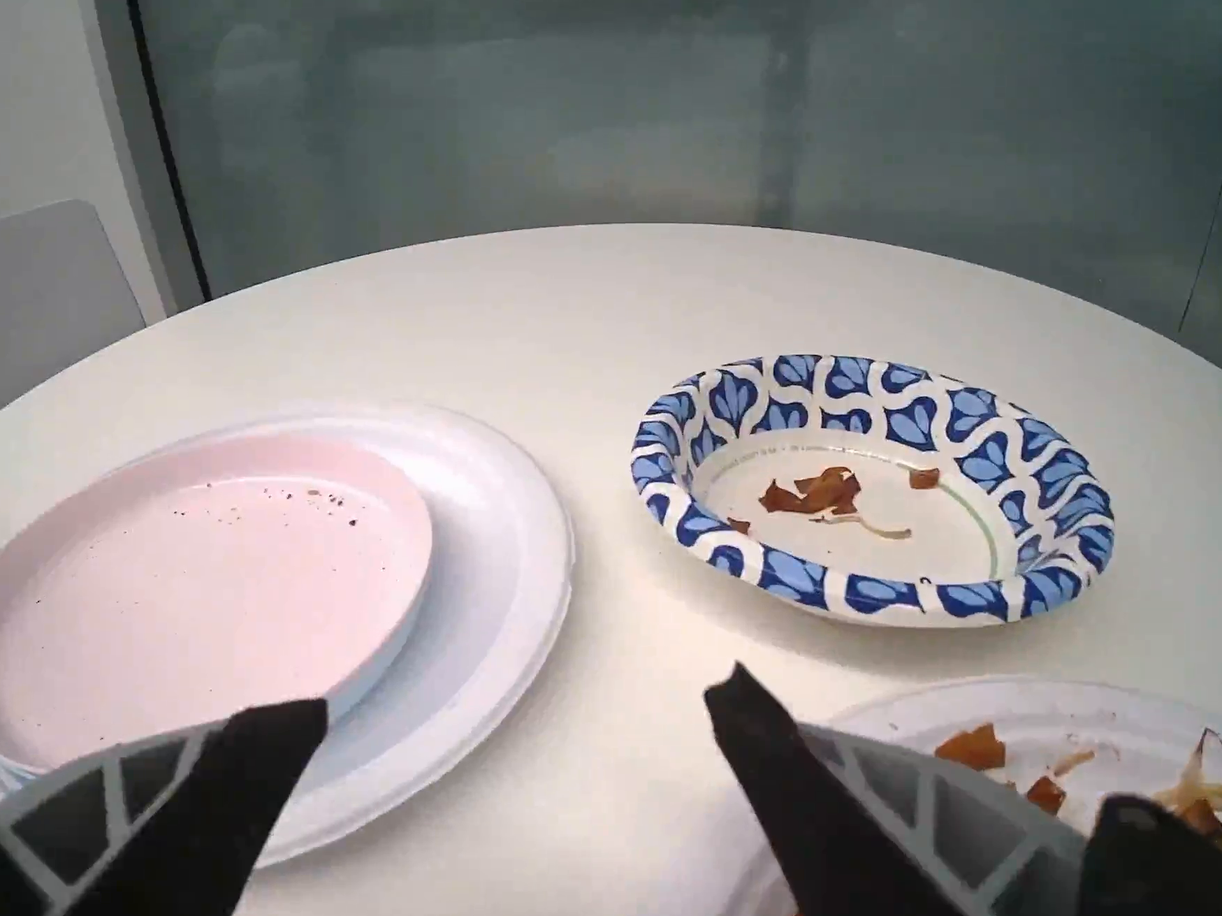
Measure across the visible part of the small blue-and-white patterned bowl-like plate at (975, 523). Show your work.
Real size ≈ 17.2 cm
Edge pixels: (633, 452), (1114, 532)
Apparent size = √((1114 − 633)² + (532 − 452)²) = 488 px
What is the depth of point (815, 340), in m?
0.435
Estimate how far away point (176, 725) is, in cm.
21.7
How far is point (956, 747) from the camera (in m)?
0.181
